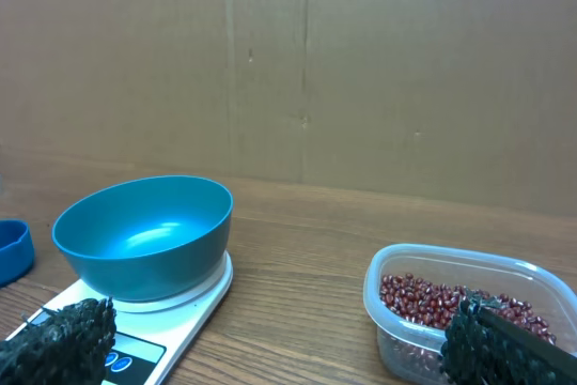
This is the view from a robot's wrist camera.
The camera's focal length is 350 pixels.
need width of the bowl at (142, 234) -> 0.135 metres
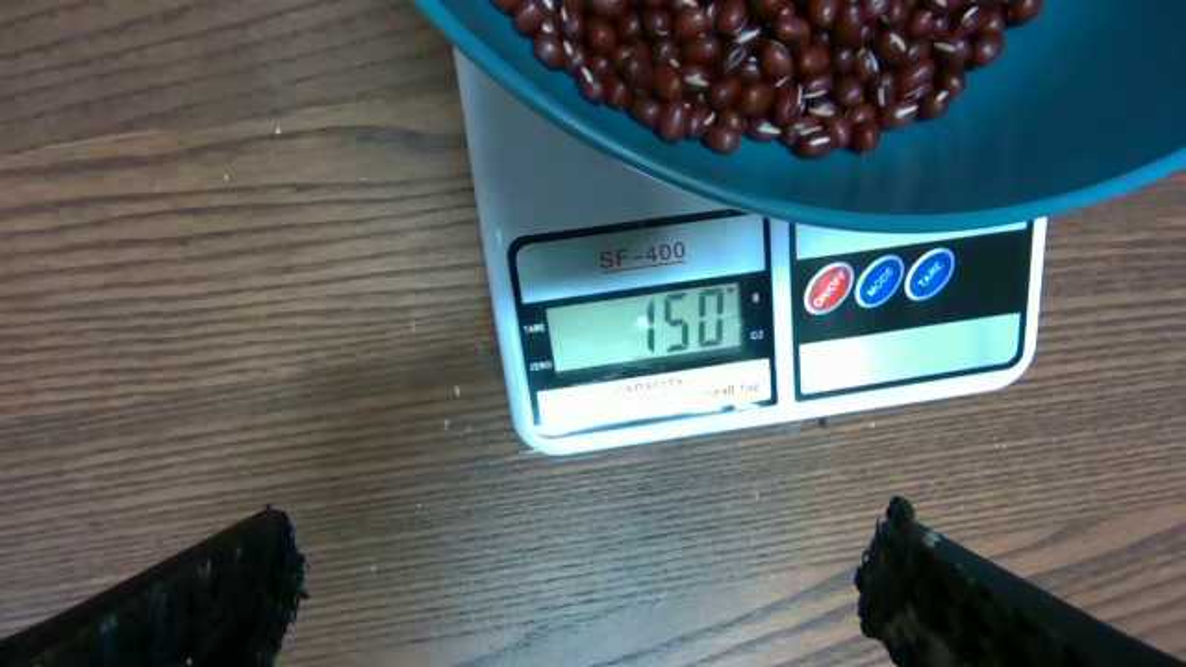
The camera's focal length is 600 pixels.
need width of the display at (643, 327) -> 0.018 metres
